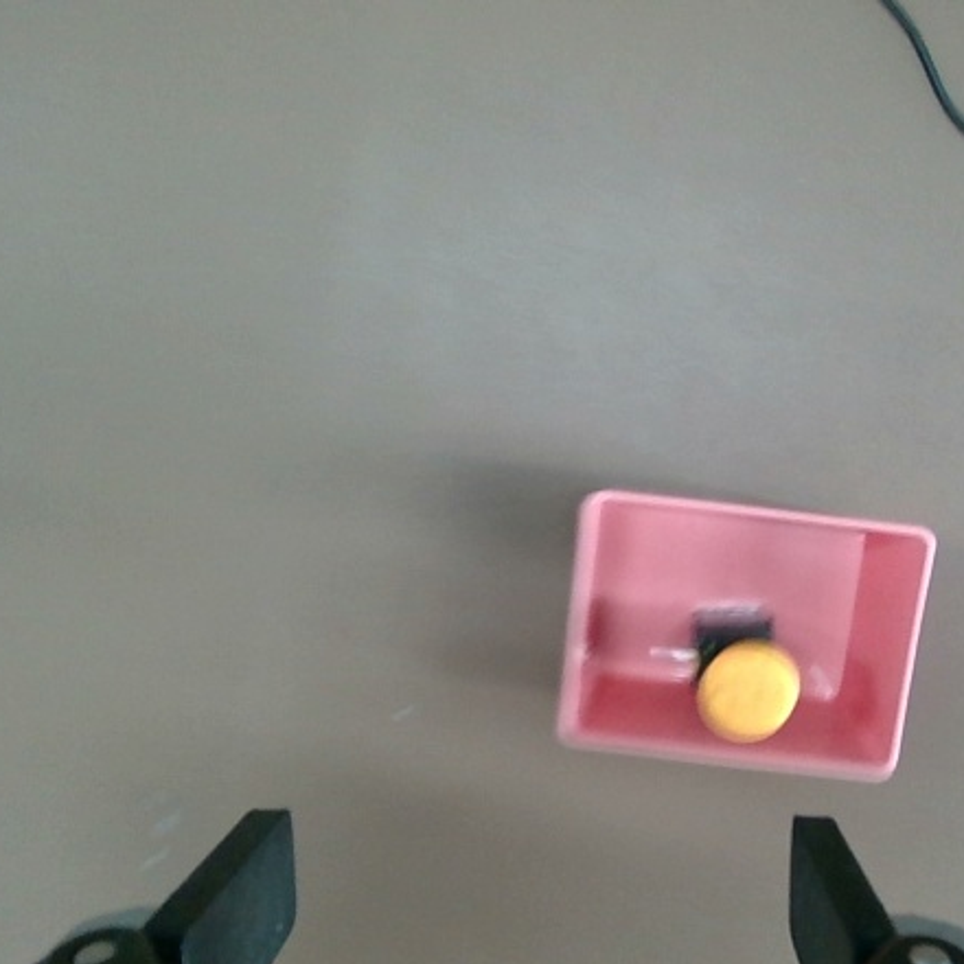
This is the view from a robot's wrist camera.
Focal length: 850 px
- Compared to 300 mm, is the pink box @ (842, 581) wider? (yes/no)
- no
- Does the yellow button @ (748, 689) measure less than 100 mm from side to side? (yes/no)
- yes
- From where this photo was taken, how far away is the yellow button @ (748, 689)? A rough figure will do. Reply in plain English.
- Estimated at 339 mm.
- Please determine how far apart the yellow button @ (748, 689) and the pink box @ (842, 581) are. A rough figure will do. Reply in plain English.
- Estimated: 109 mm.
